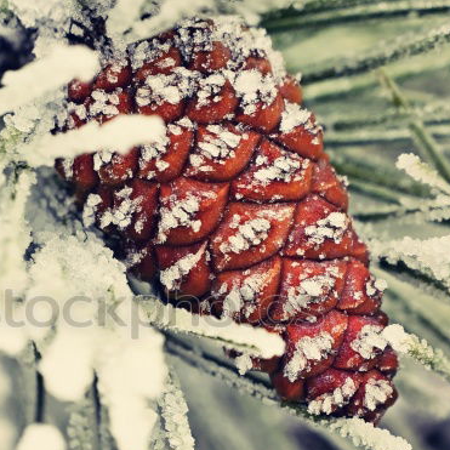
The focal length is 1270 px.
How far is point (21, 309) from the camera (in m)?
0.145
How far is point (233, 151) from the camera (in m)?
0.147
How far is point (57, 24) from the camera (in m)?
0.156
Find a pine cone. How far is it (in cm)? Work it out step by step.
Pixel: (238, 208)
Opposite edges: (132, 47), (376, 419)
Apparent size = √((376 − 132)² + (419 − 47)²) = 445 px
Actual size ≈ 5.2 cm
Distance from the camera = focal length × actual size / apparent size = 1270 × 5.2 / 445 = 14.8 cm
